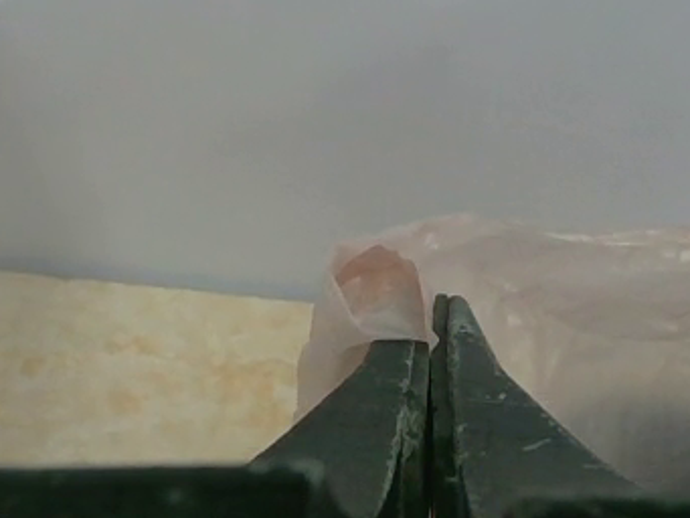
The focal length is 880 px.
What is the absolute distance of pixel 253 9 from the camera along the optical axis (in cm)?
59.4

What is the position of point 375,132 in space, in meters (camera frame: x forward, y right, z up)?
(0.684, 0.025, 0.100)

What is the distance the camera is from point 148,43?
60.8cm

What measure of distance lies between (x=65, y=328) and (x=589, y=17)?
1.562 feet

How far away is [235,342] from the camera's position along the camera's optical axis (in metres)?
0.765

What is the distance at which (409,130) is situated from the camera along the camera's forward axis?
684 millimetres

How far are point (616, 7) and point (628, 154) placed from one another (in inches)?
6.05

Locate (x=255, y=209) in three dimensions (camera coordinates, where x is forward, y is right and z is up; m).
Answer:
(0.732, -0.071, 0.042)

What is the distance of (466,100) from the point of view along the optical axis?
66.8 centimetres

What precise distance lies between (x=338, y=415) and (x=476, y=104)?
23.67 inches

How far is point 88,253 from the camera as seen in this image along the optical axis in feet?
2.471

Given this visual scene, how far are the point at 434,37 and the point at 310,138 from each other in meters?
0.127

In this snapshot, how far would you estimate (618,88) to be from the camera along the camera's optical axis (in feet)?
2.204

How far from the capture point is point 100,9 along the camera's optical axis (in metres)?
0.584

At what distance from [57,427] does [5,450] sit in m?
0.038

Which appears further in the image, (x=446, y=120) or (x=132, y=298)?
(x=132, y=298)

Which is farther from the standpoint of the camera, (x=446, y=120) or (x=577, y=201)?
(x=577, y=201)

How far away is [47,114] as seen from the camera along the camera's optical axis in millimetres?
644

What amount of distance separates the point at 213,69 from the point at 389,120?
0.139 metres

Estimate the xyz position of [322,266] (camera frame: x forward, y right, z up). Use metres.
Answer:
(0.791, -0.018, -0.005)
